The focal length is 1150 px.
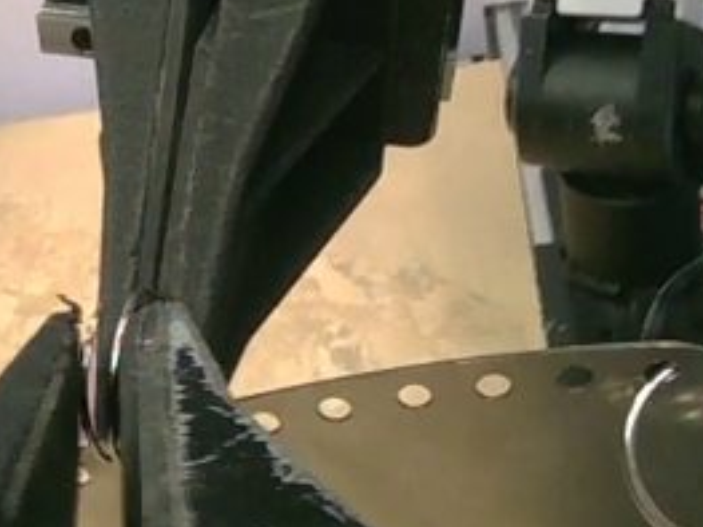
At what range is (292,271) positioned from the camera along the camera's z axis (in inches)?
7.32

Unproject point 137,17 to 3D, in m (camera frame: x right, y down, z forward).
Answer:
(-0.030, -0.034, 0.155)

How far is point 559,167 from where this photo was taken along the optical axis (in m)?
0.52

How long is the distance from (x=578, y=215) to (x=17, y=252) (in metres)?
0.35

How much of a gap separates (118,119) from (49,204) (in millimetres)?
604

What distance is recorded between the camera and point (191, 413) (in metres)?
0.11

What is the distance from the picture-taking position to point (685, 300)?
55.9cm

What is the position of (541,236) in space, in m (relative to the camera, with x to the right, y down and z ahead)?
(0.098, -0.016, 0.635)

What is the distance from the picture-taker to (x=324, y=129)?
18.9 cm

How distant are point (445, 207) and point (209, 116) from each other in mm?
519

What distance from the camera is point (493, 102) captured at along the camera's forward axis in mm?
745

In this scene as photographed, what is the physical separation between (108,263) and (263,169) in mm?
25

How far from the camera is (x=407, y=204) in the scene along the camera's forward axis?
0.68 m

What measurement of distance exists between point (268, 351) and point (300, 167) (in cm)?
41.9

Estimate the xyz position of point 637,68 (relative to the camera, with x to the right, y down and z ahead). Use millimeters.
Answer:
(114, -81, 485)

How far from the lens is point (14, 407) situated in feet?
0.36

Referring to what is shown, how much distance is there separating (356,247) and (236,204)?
0.50 meters

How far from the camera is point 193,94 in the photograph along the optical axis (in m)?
0.15
